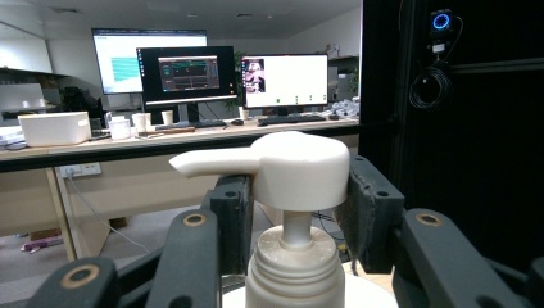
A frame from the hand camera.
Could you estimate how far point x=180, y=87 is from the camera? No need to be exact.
175 centimeters

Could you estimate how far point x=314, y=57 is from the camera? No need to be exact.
181 centimeters

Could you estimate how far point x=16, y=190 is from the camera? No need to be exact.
134 centimeters

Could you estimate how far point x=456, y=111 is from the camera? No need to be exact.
112 centimeters

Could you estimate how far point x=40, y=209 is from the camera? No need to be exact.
139 centimeters

